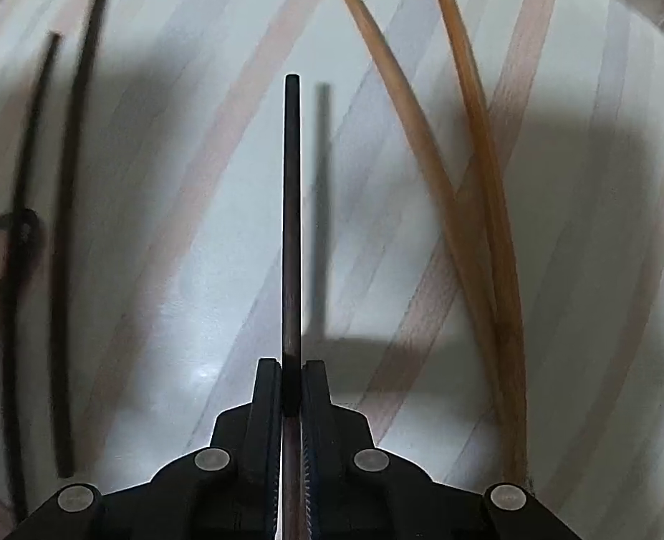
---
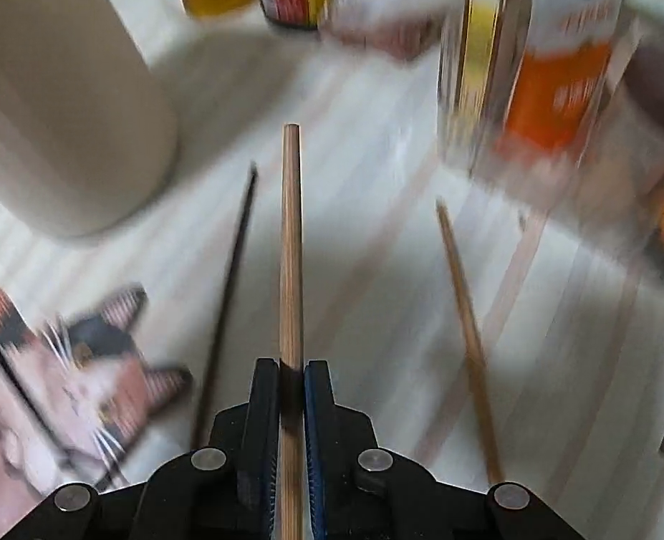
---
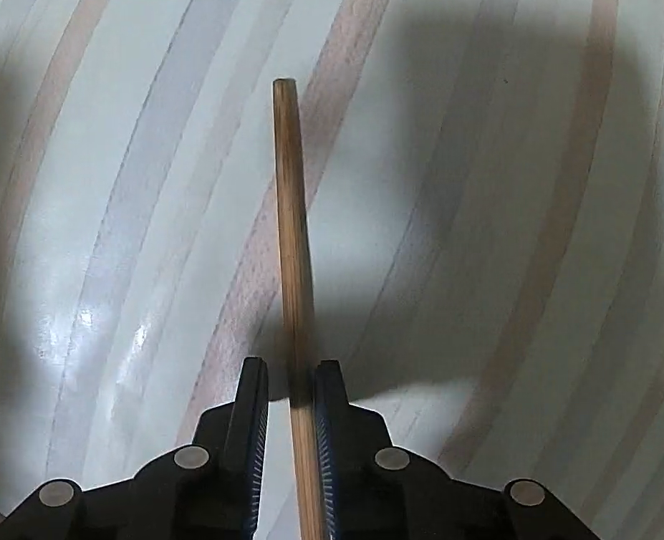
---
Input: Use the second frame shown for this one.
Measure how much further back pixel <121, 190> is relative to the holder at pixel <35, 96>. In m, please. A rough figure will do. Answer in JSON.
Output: {"answer_m": 0.09}
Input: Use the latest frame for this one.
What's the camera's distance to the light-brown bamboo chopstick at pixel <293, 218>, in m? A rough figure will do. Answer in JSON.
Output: {"answer_m": 0.12}
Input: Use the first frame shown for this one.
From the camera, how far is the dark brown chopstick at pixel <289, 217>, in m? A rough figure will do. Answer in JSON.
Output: {"answer_m": 0.12}
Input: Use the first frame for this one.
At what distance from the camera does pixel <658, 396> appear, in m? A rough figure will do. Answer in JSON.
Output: {"answer_m": 0.14}
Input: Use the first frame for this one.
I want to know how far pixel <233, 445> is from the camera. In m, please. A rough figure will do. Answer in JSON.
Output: {"answer_m": 0.09}
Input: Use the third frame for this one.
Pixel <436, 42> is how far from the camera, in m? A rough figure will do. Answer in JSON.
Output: {"answer_m": 0.12}
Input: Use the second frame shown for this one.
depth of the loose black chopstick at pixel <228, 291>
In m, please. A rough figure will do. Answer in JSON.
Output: {"answer_m": 0.28}
